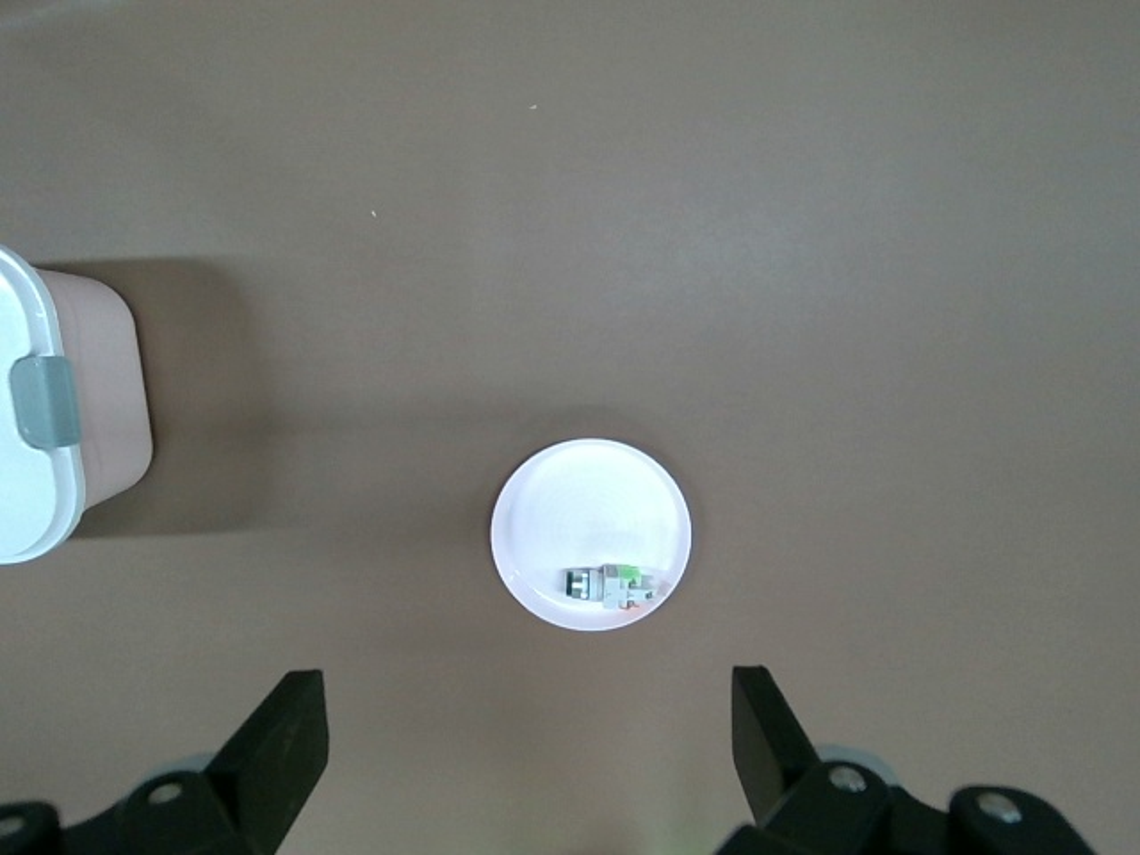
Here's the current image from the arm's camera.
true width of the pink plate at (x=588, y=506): 7.3 inches
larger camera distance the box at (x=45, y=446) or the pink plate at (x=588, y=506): the pink plate
